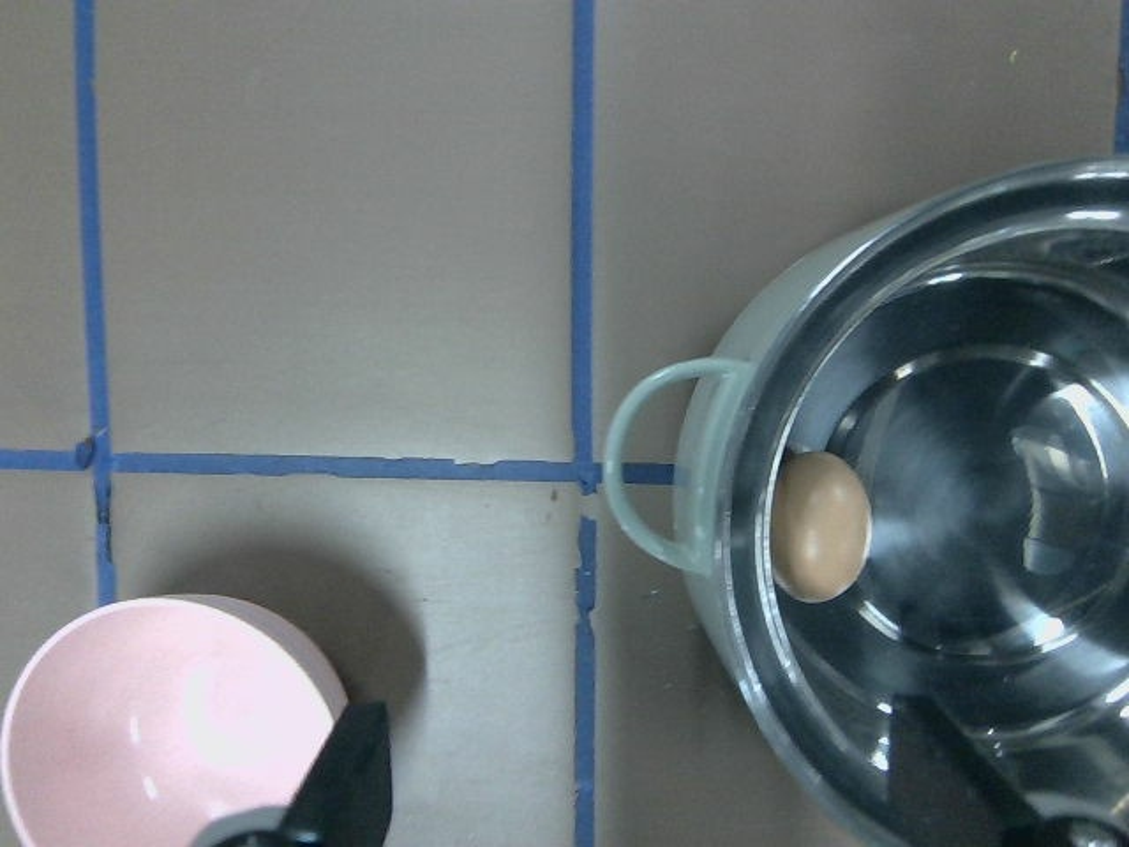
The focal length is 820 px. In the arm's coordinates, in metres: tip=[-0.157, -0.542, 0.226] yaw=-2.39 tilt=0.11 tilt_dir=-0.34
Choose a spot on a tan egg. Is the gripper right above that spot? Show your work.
Tan egg: at (821, 503)
Where the gripper would land: (624, 538)
Error right in the picture ≈ 0.073 m
Error up in the picture ≈ 0.024 m
Picture right, in the arm's axes = (cos(yaw), sin(yaw)) = (cos(-2.39), sin(-2.39)) = (-0.731, -0.683)
Picture up, in the arm's axes = (-sin(yaw), cos(yaw)) = (0.683, -0.731)
Move = error right * picture right + error up * picture up = 0.073 * (-0.731, -0.683) + 0.024 * (0.683, -0.731) = (-0.037, -0.067) m
Target = tip + move = (-0.157, -0.542) + (-0.037, -0.067) = (-0.194, -0.609) m
Distance to move = sqrt((-0.037)^2 + (-0.067)^2) = 0.077 m
Lined up (within 0.02 m)? 0.077 >= 0.02, so no
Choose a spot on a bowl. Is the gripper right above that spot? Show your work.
Bowl: at (166, 715)
Where the gripper would land: (624, 538)
Error right in the picture ≈ -0.225 m
Error up in the picture ≈ -0.084 m
Picture right, in the arm's axes = (cos(yaw), sin(yaw)) = (cos(-2.39), sin(-2.39)) = (-0.731, -0.683)
Picture up, in the arm's axes = (-sin(yaw), cos(yaw)) = (0.683, -0.731)
Move = error right * picture right + error up * picture up = -0.225 * (-0.731, -0.683) + (-0.084) * (0.683, -0.731) = (0.107, 0.215) m
Target = tip + move = (-0.157, -0.542) + (0.107, 0.215) = (-0.050, -0.327) m
Distance to move = sqrt(0.107^2 + 0.215^2) = 0.240 m
Lined up (within 0.02 m)? 0.240 >= 0.02, so no
